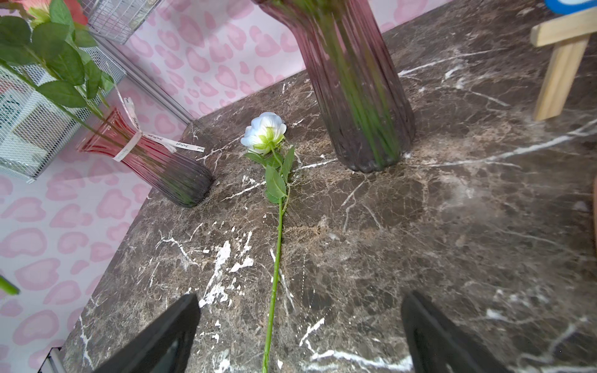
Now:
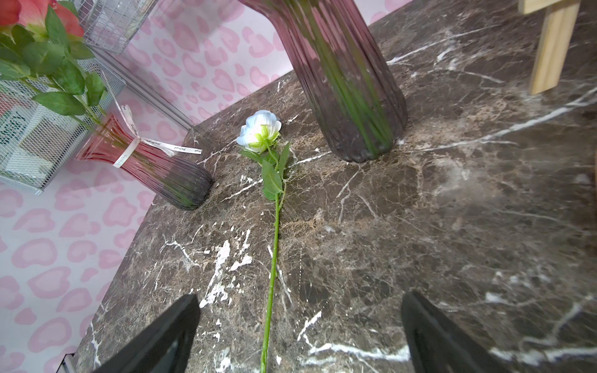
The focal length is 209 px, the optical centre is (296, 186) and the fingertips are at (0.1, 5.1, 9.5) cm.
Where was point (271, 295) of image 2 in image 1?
[273, 299]
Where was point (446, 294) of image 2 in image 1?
[448, 308]
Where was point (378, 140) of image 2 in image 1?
[386, 152]
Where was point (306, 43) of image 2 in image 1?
[323, 52]
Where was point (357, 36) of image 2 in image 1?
[374, 49]
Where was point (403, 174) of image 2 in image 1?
[408, 188]
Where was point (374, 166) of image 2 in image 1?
[380, 177]
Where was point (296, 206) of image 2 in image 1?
[300, 211]
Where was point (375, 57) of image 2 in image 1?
[389, 71]
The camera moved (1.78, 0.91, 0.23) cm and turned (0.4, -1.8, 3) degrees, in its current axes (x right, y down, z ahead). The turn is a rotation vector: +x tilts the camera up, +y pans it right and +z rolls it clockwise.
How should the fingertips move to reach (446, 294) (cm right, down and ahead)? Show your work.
In image 1: (448, 308)
Lens distortion: small
Corrected for the turn = (448, 308) rotated by (-0.4, 1.8, -3) degrees = (465, 304)
Parallax in x = 465 - 446 = 19 px
Pixels from centre = 465 - 296 = 169 px
Depth = (focal length · move right - pixels from centre · move ahead) / parallax = (209 · 1.78 - 169 · 0.23) / 19 = (372.02 - 38.87) / 19 = 333.15 / 19 = 17.5 cm
Right of the camera ≈ 12.6 cm
Down from the camera ≈ 8.4 cm
Offset = (right, down, depth) - fingertips = (12.6, 8.4, 17.5) - (0.1, 5.1, 9.5) = (12.5, 3.3, 8.0) cm
Would the fingertips close on that exact spot? no
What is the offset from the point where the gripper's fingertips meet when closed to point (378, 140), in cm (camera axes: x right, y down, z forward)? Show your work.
In image 1: (386, 152)
Lens distortion: small
Corrected for the turn = (386, 152) rotated by (-0.4, 1.8, -3) degrees = (392, 148)
Parallax in x = 392 - 378 = 14 px
Pixels from centre = 392 - 296 = 96 px
Depth = (focal length · move right - pixels from centre · move ahead) / parallax = (209 · 1.78 - 96 · 0.23) / 14 = (372.02 - 22.08) / 14 = 349.94 / 14 = 25.0 cm
Right of the camera ≈ 9.9 cm
Down from the camera ≈ -5.2 cm
Offset = (right, down, depth) - fingertips = (9.9, -5.2, 25.0) - (0.1, 5.1, 9.5) = (9.8, -10.3, 15.5) cm
Would the fingertips close on that exact spot? no
